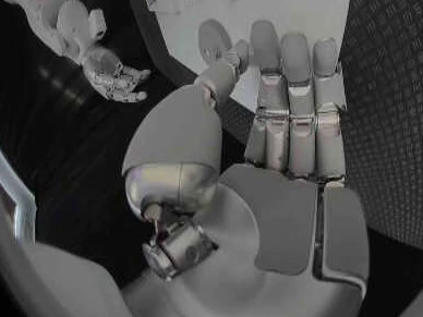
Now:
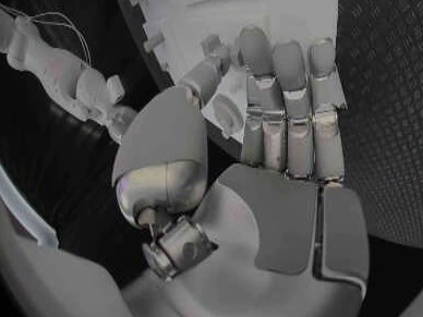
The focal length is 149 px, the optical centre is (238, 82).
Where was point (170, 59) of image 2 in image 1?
out of view
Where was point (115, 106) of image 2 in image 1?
[94, 44]
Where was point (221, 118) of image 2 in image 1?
[207, 49]
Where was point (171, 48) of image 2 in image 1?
out of view
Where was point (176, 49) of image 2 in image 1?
out of view
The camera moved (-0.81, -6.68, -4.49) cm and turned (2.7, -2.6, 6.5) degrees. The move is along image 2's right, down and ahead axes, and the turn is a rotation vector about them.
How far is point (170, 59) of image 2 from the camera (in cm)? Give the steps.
In image 1: out of view, so can't triangulate
Depth by eye ≈ 27.6 cm
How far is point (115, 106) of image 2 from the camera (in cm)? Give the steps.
In image 1: (94, 44)
Lens distortion: too large to triangulate
Depth by eye ≈ 29.5 cm
